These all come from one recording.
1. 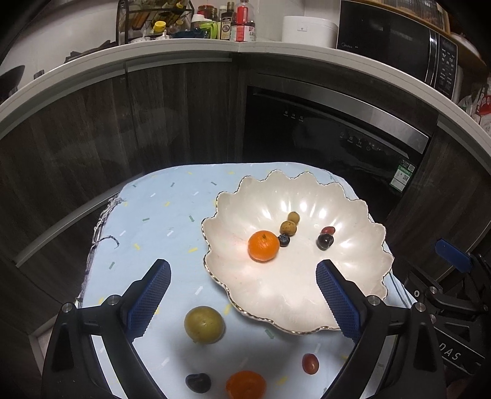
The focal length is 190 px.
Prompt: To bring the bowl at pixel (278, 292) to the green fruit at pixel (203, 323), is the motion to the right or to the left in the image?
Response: left

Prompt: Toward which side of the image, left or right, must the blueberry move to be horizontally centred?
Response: left

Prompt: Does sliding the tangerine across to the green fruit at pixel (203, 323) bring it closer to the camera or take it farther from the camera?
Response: closer

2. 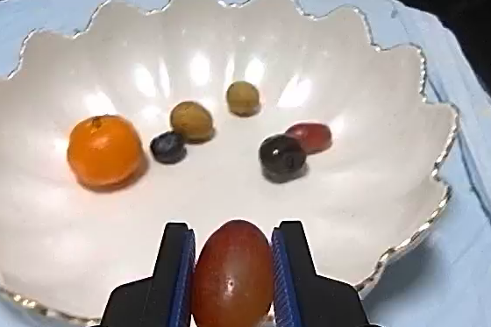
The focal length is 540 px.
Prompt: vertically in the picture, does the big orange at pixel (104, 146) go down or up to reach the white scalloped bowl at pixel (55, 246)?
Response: down

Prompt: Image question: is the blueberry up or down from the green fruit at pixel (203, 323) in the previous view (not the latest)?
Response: up

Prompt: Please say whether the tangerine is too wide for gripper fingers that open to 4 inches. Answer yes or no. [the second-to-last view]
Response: no

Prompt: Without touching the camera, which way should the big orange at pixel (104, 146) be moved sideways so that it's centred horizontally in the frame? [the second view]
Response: right

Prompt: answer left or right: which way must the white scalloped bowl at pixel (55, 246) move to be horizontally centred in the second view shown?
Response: right

